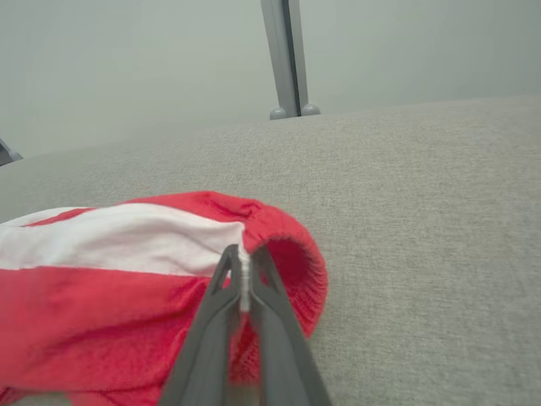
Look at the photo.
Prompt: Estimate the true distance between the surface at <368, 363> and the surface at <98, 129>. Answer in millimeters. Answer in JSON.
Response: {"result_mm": 908}

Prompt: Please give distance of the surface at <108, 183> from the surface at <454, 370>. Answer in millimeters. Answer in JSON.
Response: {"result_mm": 314}

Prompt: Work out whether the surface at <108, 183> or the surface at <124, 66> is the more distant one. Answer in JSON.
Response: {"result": "surface at <124, 66>"}

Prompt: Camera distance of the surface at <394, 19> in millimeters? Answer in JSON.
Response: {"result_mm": 512}

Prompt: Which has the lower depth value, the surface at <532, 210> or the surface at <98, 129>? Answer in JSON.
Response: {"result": "surface at <532, 210>"}

